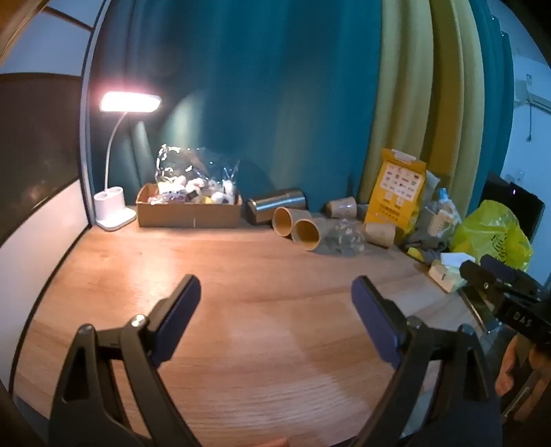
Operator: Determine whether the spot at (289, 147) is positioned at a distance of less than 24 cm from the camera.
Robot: Nope.
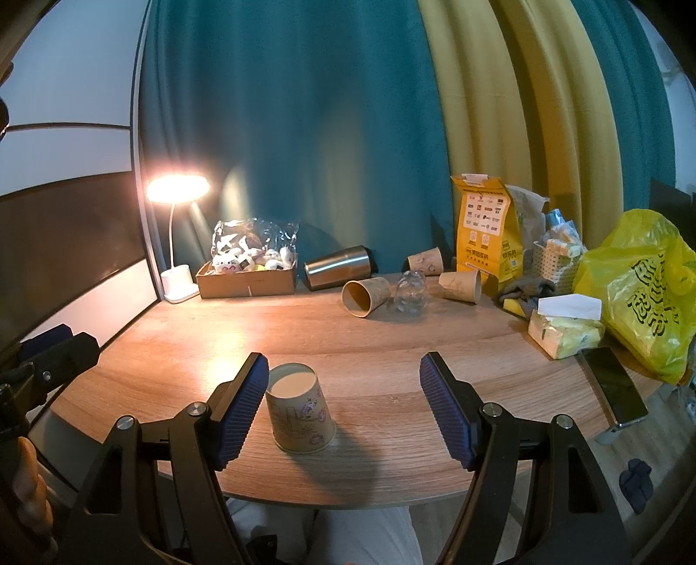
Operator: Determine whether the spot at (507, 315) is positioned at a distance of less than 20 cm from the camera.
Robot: Nope.
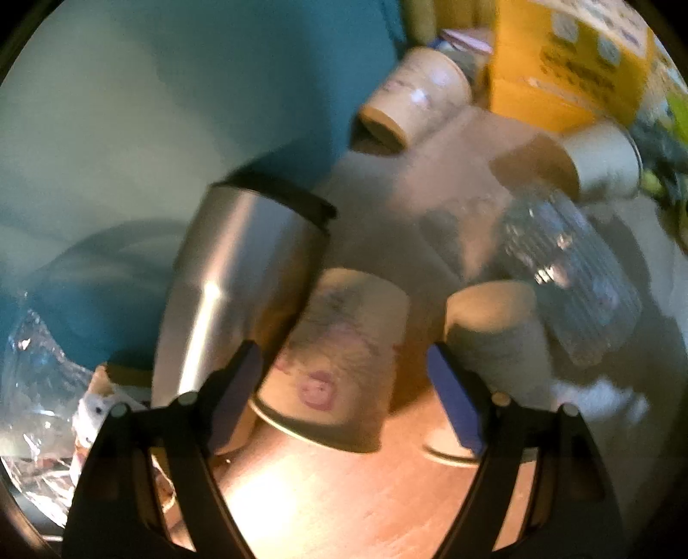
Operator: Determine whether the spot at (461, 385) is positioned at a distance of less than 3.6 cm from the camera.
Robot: Nope.
